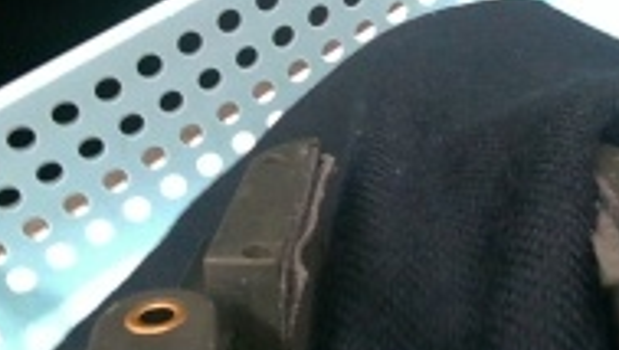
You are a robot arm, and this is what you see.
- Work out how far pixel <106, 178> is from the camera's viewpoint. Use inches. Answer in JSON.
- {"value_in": 10.1}
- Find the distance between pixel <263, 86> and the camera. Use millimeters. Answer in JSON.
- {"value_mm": 269}
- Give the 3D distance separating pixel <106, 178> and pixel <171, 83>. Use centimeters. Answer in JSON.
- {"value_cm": 4.2}
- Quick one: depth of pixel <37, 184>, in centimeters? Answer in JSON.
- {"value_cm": 24.4}
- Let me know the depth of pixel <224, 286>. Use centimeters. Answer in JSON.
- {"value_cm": 7.8}
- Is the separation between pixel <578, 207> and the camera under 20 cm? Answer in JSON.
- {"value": true}
